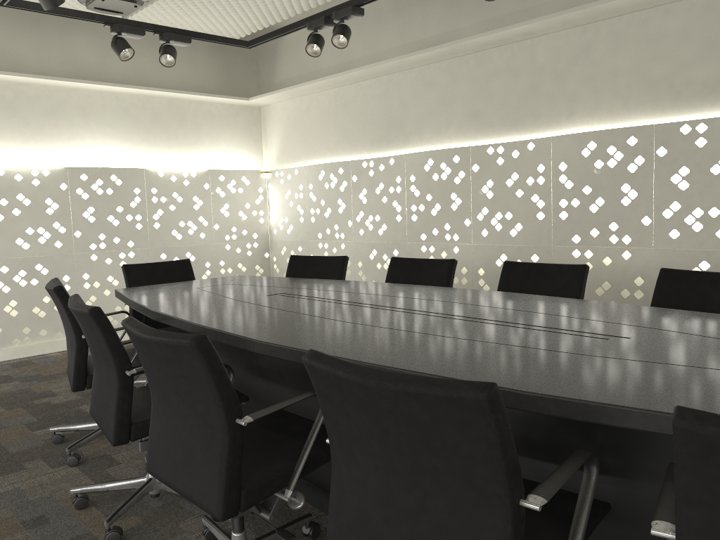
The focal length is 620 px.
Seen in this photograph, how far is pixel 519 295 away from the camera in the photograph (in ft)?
8.16

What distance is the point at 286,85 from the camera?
18.5ft

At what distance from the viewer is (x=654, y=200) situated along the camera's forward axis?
330 centimetres

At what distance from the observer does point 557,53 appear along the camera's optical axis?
3.70 meters

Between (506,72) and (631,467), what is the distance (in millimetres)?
3087

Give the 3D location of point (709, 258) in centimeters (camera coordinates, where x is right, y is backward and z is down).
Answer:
(174, -311, -6)

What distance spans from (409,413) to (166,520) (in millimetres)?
1434

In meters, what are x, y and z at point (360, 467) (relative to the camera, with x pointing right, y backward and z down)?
(0.00, -1.19, 0.38)

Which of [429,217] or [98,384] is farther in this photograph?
[429,217]

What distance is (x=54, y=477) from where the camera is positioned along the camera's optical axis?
248 cm

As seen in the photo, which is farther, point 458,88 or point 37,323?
point 37,323

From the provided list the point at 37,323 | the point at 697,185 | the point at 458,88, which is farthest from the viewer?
the point at 37,323

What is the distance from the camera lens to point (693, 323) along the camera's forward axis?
5.97ft

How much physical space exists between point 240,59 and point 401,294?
4002 millimetres

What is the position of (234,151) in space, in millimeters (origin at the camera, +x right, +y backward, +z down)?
(-1168, -5802, -1102)

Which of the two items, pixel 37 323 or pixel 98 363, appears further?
pixel 37 323

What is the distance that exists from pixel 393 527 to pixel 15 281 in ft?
13.8

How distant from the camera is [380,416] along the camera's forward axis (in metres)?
1.08

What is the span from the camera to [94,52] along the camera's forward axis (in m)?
4.91

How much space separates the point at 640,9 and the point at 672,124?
649mm

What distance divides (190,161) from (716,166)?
408cm

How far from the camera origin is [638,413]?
1101mm

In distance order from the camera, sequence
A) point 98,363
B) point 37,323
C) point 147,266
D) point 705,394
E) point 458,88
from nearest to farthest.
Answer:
point 705,394, point 98,363, point 147,266, point 458,88, point 37,323
